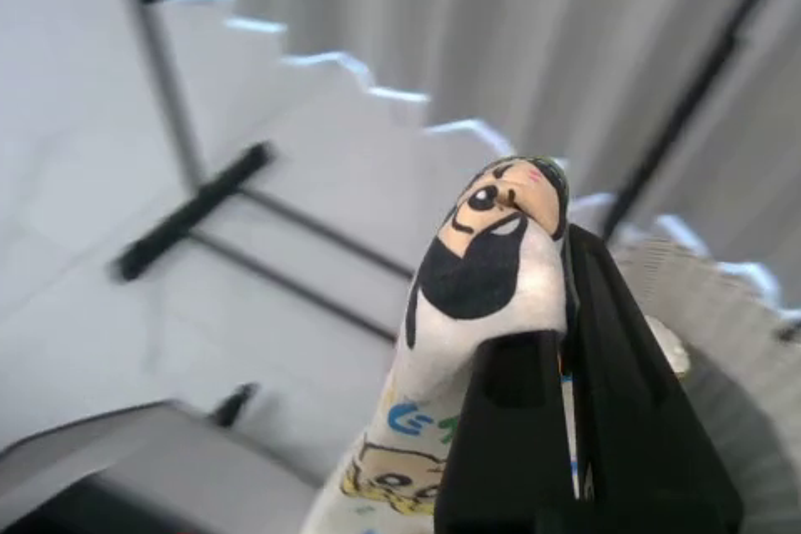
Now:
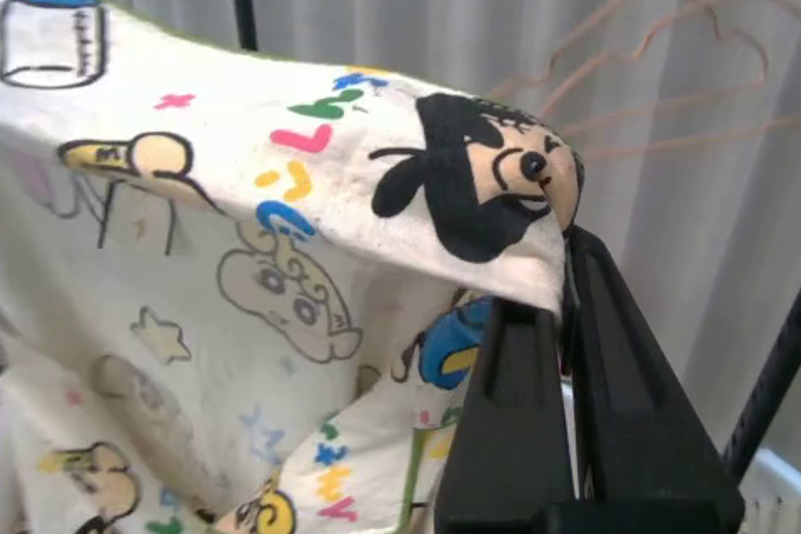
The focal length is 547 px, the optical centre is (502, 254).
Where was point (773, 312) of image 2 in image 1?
hidden
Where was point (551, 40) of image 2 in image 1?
out of view
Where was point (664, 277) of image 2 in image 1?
[609, 20]
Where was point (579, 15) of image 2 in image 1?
out of view
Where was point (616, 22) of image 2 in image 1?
out of view
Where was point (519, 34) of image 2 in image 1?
out of view
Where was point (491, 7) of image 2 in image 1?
out of view
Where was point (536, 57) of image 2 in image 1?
out of view
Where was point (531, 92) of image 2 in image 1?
out of view
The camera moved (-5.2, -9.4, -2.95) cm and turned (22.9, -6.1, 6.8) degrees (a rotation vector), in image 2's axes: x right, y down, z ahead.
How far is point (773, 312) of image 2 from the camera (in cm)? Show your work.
Same point in image 1: hidden, so can't triangulate
Estimated depth ~ 110.7 cm
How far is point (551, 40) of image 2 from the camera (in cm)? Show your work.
Same point in image 1: out of view, so can't triangulate
Estimated depth ~ 108.2 cm
